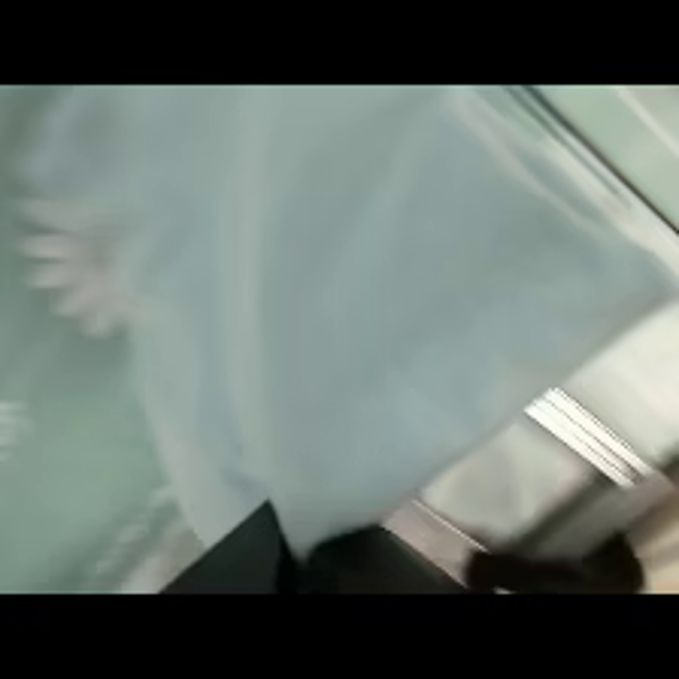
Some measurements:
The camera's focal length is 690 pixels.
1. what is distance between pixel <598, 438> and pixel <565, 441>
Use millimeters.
The distance is about 22 millimeters.
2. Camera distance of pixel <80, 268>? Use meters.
The camera is 0.415 meters from pixel <80, 268>.
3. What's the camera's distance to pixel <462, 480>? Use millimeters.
It's about 496 millimeters away.
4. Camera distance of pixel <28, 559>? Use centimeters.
About 50.6 centimeters.
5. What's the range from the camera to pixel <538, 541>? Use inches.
Approximately 20.0 inches.
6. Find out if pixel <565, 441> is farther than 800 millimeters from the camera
no
